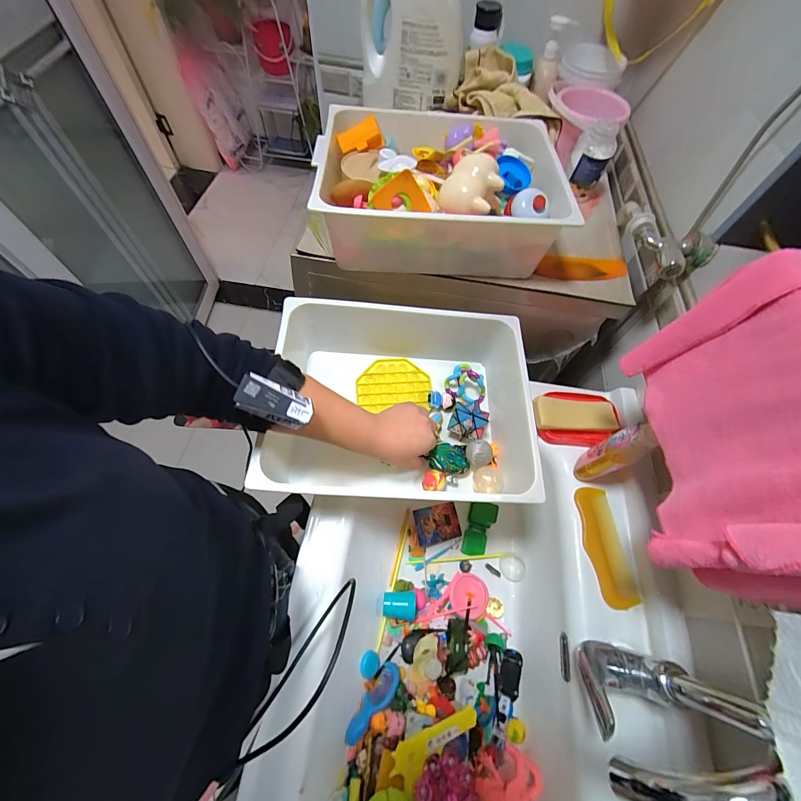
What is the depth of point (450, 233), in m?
0.493
